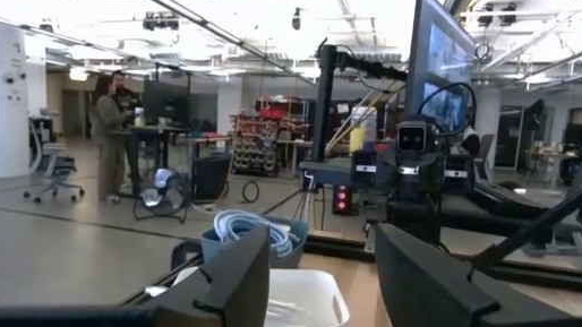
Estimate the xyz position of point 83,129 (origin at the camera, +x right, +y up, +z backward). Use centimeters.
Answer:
(-355.9, 57.9, -625.4)

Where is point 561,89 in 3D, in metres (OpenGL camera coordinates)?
(3.971, 1.080, -5.382)

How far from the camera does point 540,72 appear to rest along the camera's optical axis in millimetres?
5398

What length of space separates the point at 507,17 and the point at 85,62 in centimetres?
658.8

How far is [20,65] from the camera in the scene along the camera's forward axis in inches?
209.27

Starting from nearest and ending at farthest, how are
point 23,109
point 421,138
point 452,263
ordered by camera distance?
1. point 452,263
2. point 421,138
3. point 23,109

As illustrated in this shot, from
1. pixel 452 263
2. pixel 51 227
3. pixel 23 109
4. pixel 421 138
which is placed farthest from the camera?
pixel 23 109

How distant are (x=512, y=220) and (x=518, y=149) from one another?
5.066 m

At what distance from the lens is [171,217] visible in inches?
171.54

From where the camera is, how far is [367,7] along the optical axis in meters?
5.516

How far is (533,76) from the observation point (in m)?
5.448

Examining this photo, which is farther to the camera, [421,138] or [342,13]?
[342,13]

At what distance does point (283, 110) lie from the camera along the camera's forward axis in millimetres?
5920

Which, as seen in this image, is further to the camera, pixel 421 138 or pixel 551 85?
pixel 551 85

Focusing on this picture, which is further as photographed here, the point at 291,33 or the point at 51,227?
the point at 291,33

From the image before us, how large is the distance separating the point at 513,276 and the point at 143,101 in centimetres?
470.9

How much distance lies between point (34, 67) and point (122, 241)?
13.130 feet

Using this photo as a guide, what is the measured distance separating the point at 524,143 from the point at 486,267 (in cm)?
550.9

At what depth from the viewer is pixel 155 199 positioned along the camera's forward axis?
174.59 inches

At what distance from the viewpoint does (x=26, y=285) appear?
2528 millimetres

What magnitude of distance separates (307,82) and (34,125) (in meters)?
4.341

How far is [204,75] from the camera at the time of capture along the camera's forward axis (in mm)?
6088

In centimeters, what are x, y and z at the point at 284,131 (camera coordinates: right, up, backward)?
(-9.8, 49.7, -583.1)
